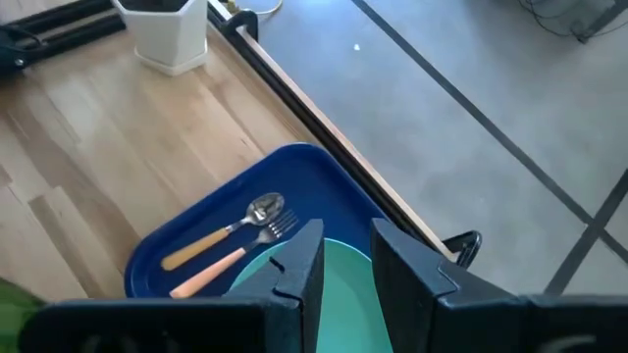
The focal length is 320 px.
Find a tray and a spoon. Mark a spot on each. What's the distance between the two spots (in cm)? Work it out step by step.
Tray: pixel (299, 172), depth ~ 54.0 cm
Spoon: pixel (265, 207), depth ~ 49.3 cm
Difference in the image plane ~ 7.5 cm
Depth difference = 54.0 - 49.3 = 4.7 cm
Straight-line distance = sqrt(difference in the image plane**2 + depth difference**2) = sqrt(7.5**2 + 4.7**2) = 8.9 cm
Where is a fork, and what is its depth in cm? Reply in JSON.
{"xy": [287, 221], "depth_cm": 50.3}
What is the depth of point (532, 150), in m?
1.839
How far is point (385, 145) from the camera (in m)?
1.648
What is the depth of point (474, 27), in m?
2.181
